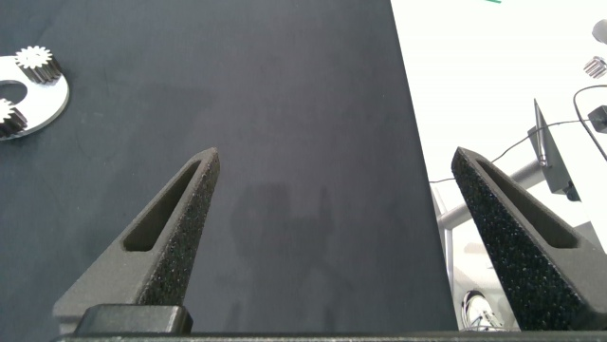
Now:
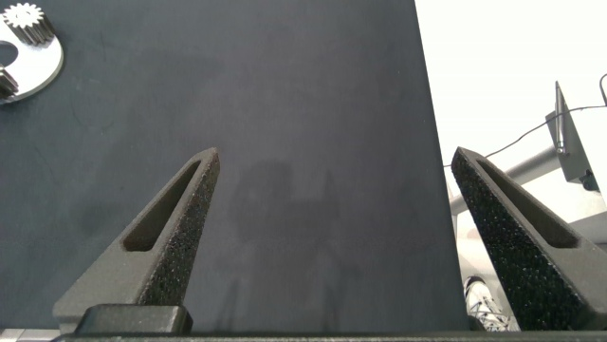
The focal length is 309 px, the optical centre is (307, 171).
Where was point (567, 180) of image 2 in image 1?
[552, 191]
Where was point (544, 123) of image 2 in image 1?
[527, 138]
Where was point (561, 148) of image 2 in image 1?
[544, 161]
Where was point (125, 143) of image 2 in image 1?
[127, 172]
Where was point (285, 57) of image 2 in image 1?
[276, 86]
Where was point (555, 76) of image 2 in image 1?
[533, 93]
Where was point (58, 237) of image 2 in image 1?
[63, 263]
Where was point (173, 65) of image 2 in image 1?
[171, 96]
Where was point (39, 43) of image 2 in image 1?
[47, 81]
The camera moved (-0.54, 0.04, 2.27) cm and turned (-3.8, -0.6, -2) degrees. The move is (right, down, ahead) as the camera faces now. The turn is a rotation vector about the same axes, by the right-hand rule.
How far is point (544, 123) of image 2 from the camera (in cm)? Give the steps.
Same point in image 1: (527, 138)
Lens distortion: small
Without the rotation = (527, 138) rotated by (3.8, 0.6, 2) degrees = (535, 125)
Parallax in x = 535 − 544 = -9 px, too small to triangulate
Depth by eye ≈ 65.1 cm
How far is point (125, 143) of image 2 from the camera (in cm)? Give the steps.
Same point in image 1: (127, 172)
Lens distortion: small
Without the rotation = (127, 172) rotated by (3.8, 0.6, 2) degrees = (131, 145)
Parallax in x = 131 − 125 = 6 px, too small to triangulate
Depth by eye ≈ 36.7 cm
